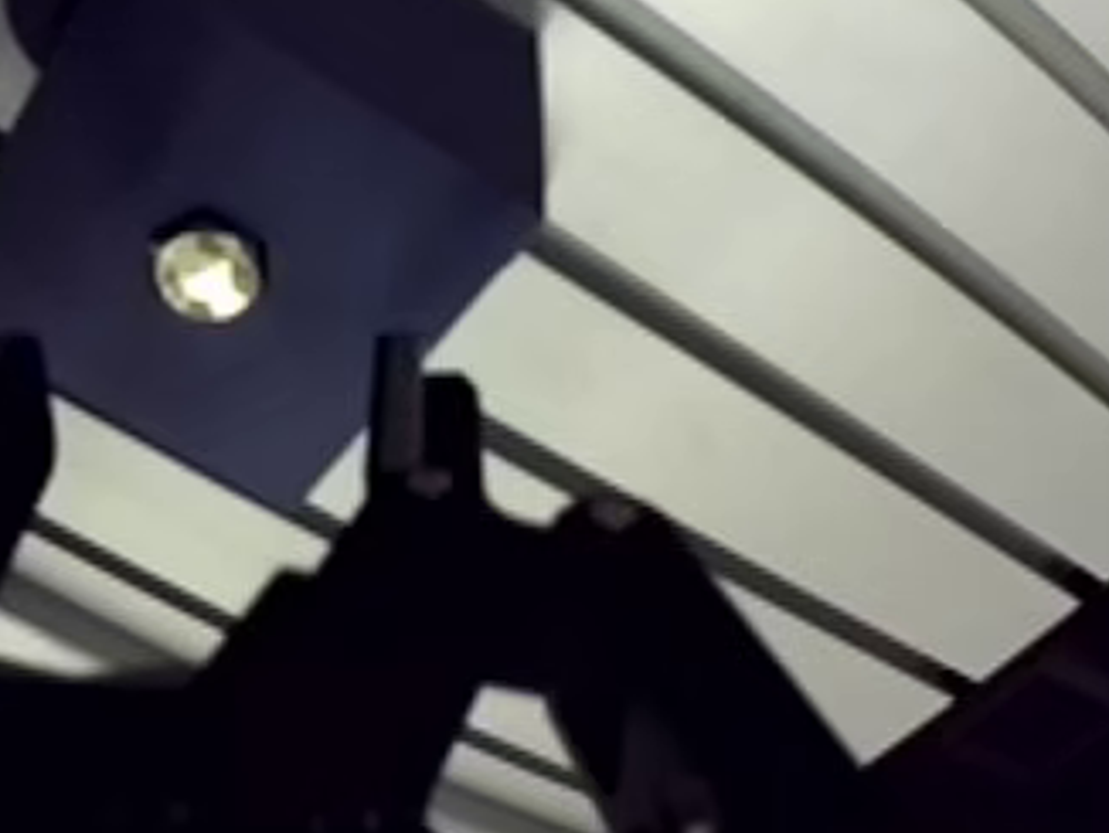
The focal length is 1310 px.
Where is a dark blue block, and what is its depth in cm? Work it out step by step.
Pixel: (290, 93)
Edges: (50, 59), (457, 311)
Size in pixels = √((457 - 50)² + (311 - 59)²) = 479 px
True size ≈ 7.3 cm
Distance from the camera = focal length × true size / size in pixels = 1310 × 7.3 / 479 = 20.0 cm
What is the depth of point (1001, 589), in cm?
32.7
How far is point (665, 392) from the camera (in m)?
0.296
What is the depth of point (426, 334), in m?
0.206
